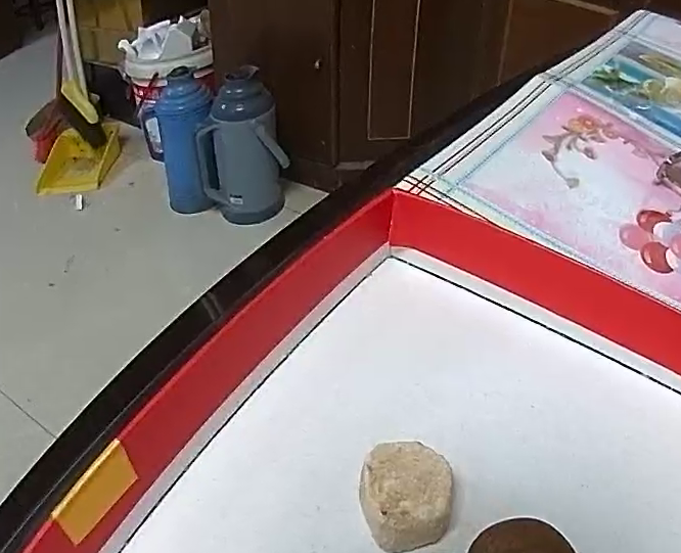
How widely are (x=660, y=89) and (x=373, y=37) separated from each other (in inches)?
41.11

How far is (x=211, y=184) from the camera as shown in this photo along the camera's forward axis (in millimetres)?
1536

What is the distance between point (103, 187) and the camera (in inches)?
68.34

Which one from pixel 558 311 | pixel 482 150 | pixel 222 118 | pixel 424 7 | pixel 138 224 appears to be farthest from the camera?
pixel 138 224

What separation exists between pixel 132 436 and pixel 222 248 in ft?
4.478

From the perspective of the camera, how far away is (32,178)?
6.052ft

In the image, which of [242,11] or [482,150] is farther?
[242,11]

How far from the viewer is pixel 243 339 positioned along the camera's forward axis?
0.170 meters

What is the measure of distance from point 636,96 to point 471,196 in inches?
6.67

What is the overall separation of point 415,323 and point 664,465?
8.8cm

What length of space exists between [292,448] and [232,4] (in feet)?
4.787

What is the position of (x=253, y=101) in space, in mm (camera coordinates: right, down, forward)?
(-211, -393, 1383)

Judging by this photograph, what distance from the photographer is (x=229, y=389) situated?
0.559ft

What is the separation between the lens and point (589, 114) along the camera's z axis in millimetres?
315

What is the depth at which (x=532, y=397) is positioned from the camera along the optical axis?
6.87 inches

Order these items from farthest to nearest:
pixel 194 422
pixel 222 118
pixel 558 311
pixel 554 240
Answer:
pixel 222 118, pixel 554 240, pixel 558 311, pixel 194 422

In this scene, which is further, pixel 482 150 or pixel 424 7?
pixel 424 7

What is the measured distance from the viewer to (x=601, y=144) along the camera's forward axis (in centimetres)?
29.7

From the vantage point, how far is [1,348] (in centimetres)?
131.2

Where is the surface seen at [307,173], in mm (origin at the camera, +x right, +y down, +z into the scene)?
(-90, -258, 1577)

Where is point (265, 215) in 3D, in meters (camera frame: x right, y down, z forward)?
(-0.186, -0.151, 1.533)

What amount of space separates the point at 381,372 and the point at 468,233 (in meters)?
0.053

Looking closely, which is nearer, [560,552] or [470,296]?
[560,552]
